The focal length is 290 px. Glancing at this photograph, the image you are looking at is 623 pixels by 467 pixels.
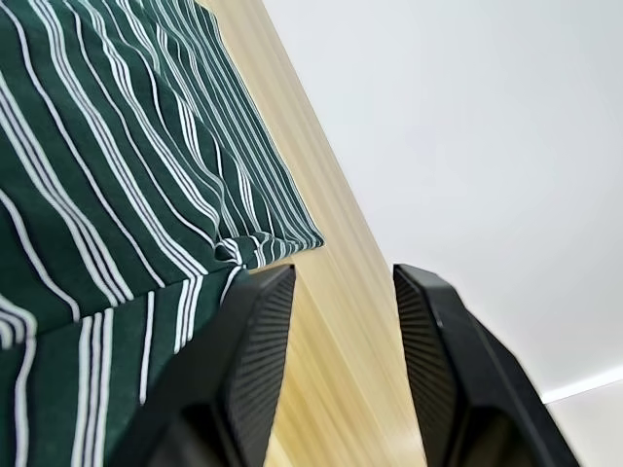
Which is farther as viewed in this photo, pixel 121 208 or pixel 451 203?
pixel 451 203

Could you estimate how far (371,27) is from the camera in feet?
1.843

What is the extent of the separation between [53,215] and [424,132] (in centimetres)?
61.4

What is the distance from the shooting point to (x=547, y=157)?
0.550 metres

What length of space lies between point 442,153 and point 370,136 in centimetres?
14.8

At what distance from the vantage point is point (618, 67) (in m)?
0.485

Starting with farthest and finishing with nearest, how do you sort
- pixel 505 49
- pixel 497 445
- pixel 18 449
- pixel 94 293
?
pixel 505 49 > pixel 94 293 > pixel 18 449 > pixel 497 445

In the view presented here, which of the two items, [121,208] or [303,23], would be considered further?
[303,23]

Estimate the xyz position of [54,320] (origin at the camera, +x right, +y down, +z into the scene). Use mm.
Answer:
(-92, 25, 104)

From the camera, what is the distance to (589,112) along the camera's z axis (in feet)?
1.691

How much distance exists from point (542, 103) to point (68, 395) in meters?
0.726

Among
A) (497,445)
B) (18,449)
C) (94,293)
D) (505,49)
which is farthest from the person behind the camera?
(505,49)

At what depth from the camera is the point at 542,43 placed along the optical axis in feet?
1.656

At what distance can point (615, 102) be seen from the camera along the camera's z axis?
1.644 feet

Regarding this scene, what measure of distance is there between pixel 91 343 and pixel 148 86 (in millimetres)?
174

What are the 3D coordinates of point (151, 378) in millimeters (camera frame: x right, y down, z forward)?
(-67, 53, 121)

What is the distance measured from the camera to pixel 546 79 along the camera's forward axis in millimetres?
518

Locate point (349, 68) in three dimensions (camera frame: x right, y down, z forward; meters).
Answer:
(0.070, -0.363, 0.590)

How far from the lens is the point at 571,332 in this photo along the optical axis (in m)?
0.608

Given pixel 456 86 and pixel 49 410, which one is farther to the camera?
pixel 456 86

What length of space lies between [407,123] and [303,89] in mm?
226

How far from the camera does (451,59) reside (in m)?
0.545

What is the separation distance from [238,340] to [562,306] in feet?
2.513
